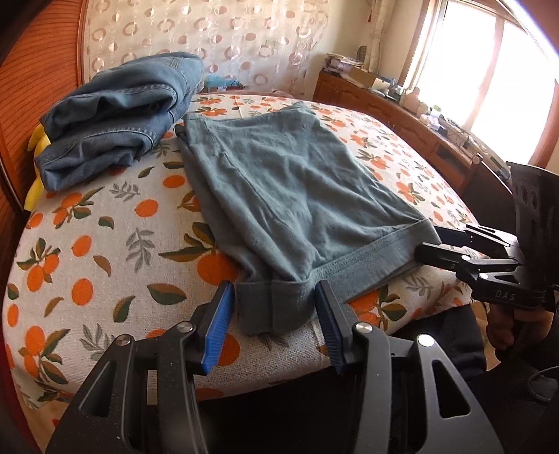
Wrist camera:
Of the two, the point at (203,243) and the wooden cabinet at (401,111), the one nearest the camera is the point at (203,243).
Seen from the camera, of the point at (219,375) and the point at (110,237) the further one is the point at (110,237).
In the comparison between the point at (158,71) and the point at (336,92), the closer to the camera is the point at (158,71).
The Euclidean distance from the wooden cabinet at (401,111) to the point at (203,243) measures 65.8 inches.
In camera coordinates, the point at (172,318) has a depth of 4.3 inches.
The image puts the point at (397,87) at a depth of 53.7 inches.
